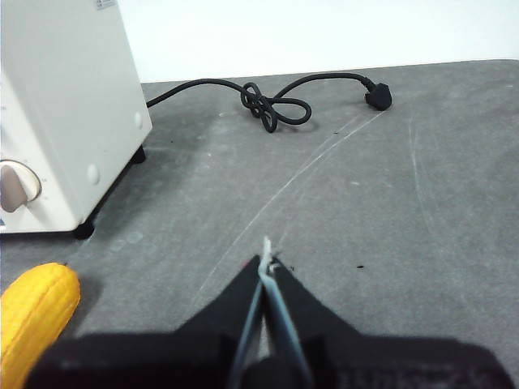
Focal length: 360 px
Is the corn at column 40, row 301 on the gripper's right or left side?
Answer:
From what I can see, left.
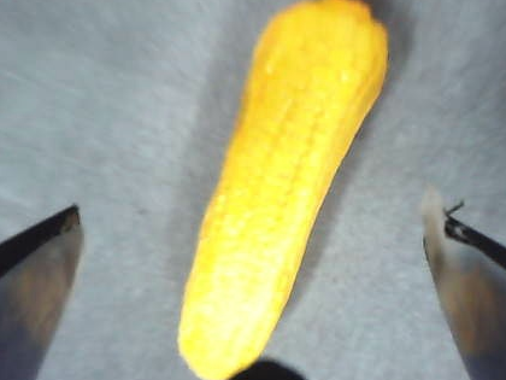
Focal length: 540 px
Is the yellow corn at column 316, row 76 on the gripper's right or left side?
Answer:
From what I can see, right.
